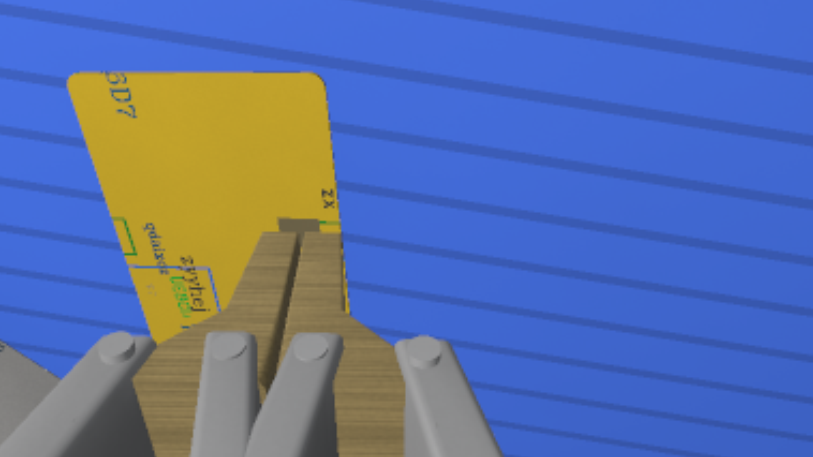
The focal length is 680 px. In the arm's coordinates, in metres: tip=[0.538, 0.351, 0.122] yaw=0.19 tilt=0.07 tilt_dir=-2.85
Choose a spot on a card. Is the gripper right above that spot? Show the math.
Card: pixel (207, 177)
Spot straight below the gripper: (334, 188)
Offset right in the image ≈ -0.028 m
Offset up in the image ≈ 0.001 m
Image right, in the arm's axes = (cos(yaw), sin(yaw)) = (cos(0.19), sin(0.19)) = (0.982, 0.189)
Image up, in the arm's axes = (-sin(yaw), cos(yaw)) = (-0.189, 0.982)
Move = offset right × image right + offset up × image up = -0.028 × (0.982, 0.189) + 0.001 × (-0.189, 0.982) = (-0.028, -0.004) m
Target = tip + move = (0.538, 0.351) + (-0.028, -0.004) = (0.510, 0.347) m
Distance to move = √((-0.028)² + (-0.004)²) = 0.028 m
Lined up (within 0.02 m)? 0.028 ≥ 0.02, so no
